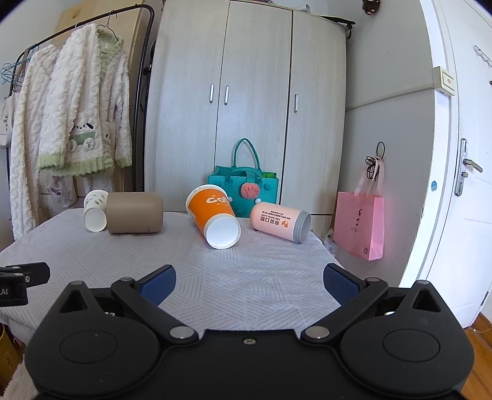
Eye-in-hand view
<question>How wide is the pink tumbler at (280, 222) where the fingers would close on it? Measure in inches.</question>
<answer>2.2 inches</answer>
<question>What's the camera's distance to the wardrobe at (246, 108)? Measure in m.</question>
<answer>1.023 meters</answer>
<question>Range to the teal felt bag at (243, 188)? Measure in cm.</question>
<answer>91.6 centimeters</answer>
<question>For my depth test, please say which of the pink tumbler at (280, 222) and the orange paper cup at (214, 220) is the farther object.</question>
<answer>the pink tumbler</answer>
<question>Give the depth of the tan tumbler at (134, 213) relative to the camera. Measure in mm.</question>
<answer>359 millimeters</answer>
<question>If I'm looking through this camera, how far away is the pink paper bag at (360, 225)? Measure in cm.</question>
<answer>89.4 centimeters</answer>
